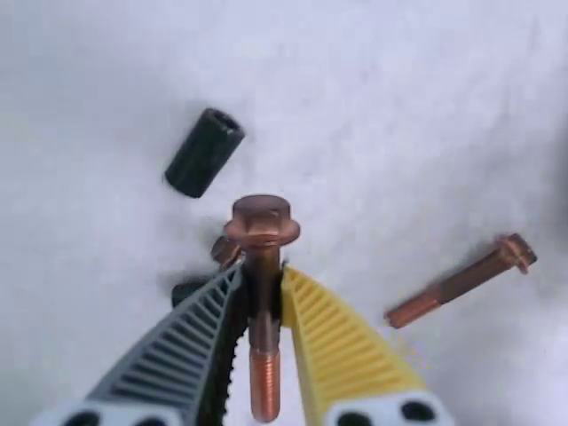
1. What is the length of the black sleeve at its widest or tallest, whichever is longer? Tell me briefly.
Around 0.036 m long.
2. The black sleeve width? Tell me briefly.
0.018 m wide.
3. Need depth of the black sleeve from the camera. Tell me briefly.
0.154 m.
